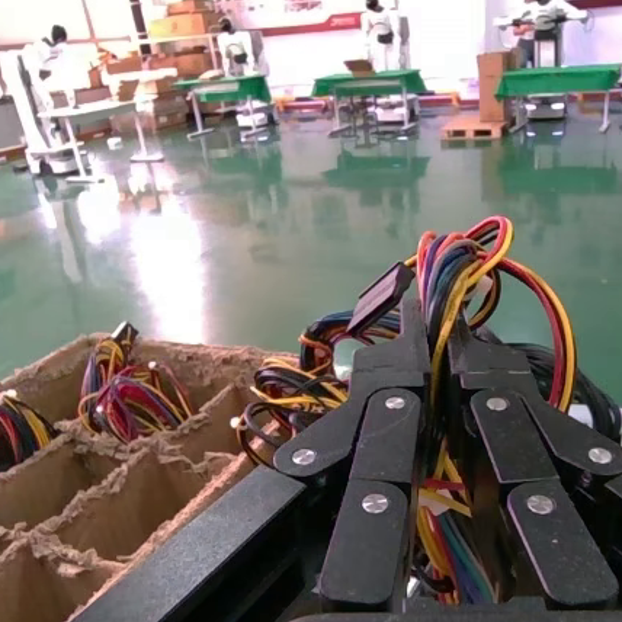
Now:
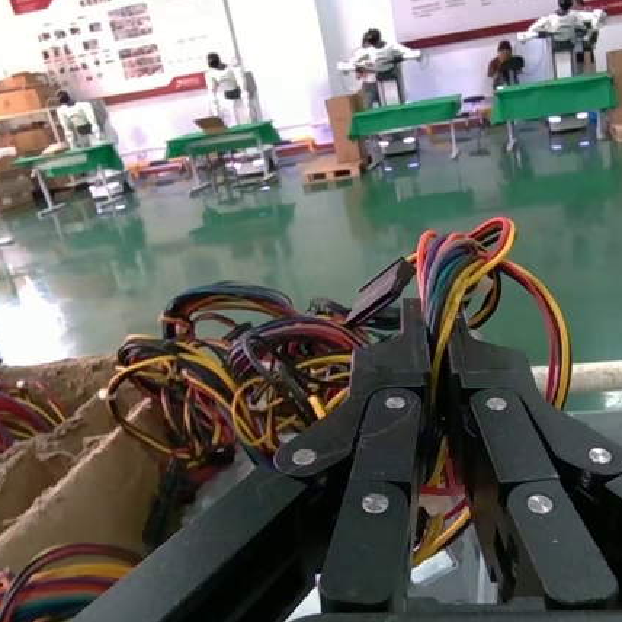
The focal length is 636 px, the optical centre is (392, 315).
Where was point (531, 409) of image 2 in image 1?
on the gripper
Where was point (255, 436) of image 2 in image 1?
hidden
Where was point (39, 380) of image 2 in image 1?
[171, 362]
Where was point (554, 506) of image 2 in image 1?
on the gripper
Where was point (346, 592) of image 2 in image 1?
on the gripper
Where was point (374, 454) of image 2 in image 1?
on the gripper
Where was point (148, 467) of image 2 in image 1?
hidden
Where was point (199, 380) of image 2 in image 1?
hidden
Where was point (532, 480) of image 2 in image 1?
on the gripper
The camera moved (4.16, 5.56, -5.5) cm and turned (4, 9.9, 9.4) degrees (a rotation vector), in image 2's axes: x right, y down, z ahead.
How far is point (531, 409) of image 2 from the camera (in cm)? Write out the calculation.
Match in image 1: it moves with the camera, so can't triangulate
Depth ≈ 11.5 cm
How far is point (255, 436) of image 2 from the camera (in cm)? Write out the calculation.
Match in image 1: hidden, so can't triangulate
Depth ≈ 35.7 cm
